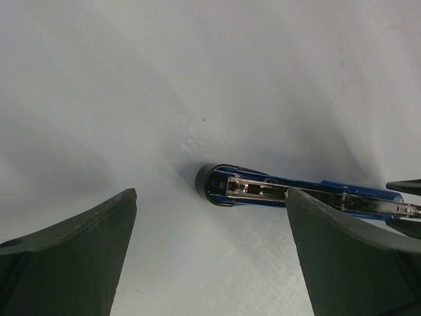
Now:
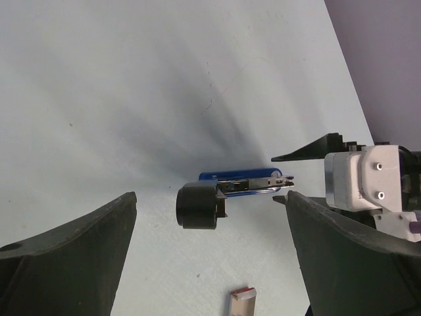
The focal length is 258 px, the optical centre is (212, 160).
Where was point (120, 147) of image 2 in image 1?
[253, 146]
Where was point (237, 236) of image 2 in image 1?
hidden
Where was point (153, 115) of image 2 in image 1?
[286, 105]
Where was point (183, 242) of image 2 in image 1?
hidden
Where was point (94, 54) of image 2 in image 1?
[228, 31]
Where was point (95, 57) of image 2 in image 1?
[229, 35]
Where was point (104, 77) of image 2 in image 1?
[238, 59]
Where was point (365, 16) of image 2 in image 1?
out of view
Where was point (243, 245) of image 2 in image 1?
hidden
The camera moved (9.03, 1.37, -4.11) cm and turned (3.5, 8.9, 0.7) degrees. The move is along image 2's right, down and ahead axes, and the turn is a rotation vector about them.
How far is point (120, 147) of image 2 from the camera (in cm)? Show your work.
In image 1: (253, 146)
Lens distortion: small
Without the rotation = (253, 146) rotated by (-3.5, -8.9, -0.7) degrees = (212, 162)
Parallax in x = 212 − 120 = 92 px
Pixels from centre = 212 − 212 = 0 px
Depth = (focal length × move right − pixels from centre × move ahead) ÷ parallax = (258 × 9.03 − 0 × (-4.11)) ÷ 92 = (2329.74 − 0) ÷ 92 = 2329.74 ÷ 92 = 25.3 cm
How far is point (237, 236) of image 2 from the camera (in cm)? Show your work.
In image 1: hidden, so can't triangulate
Depth by eye ≈ 34.8 cm
